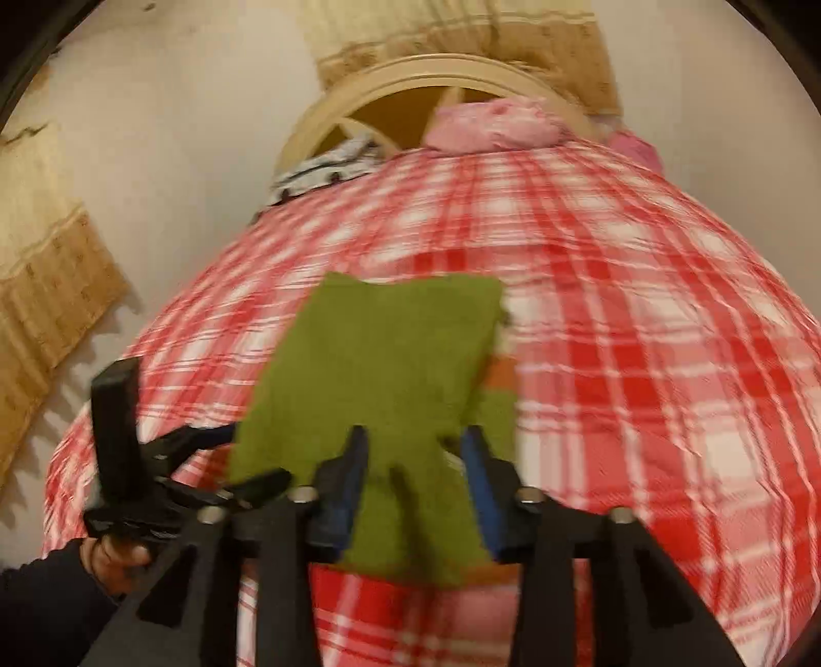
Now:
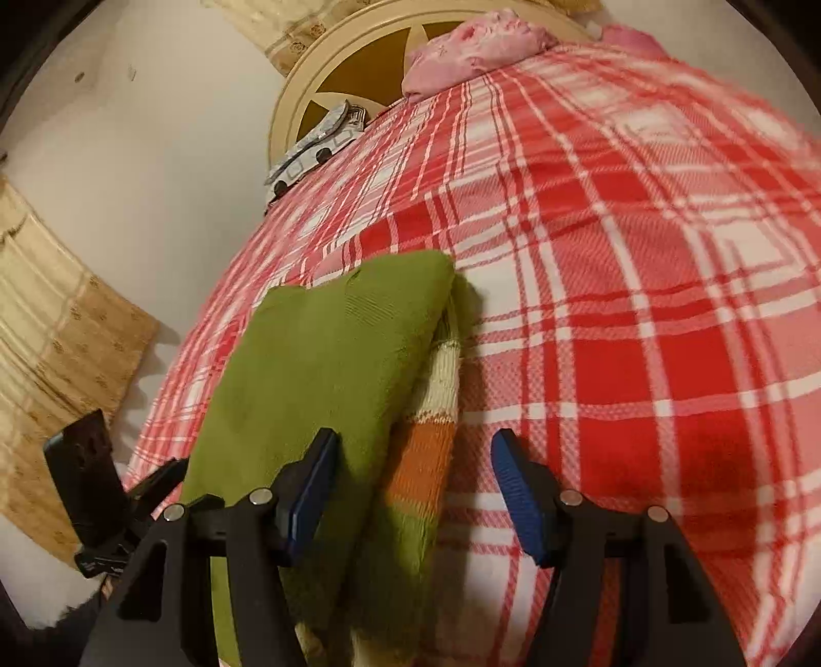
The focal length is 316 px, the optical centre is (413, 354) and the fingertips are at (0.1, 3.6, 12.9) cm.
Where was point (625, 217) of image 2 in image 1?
[599, 286]
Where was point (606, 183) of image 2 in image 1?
[591, 267]
